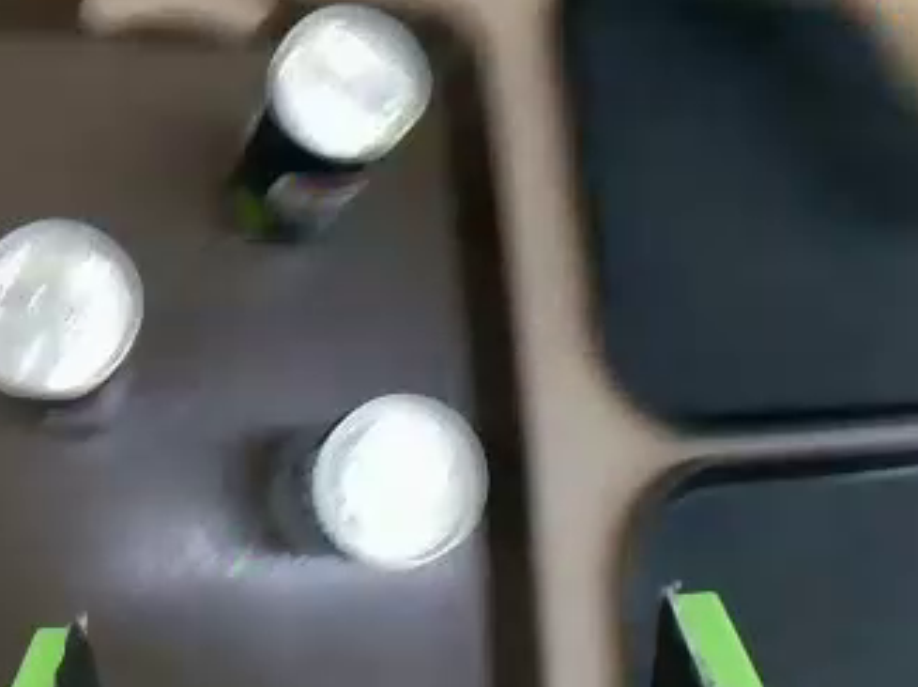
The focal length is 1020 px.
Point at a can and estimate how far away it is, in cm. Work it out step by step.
Position in the image: (350, 83)
Endpoints: (267, 78), (368, 164)
Apparent size = √((368 - 267)² + (164 - 78)²) = 133 px
True size ≈ 4.4 cm
Depth = focal length × true size / apparent size = 1020 × 4.4 / 133 = 33.7 cm
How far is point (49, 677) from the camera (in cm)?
12.9
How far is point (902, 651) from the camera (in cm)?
47.0
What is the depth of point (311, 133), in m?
0.326
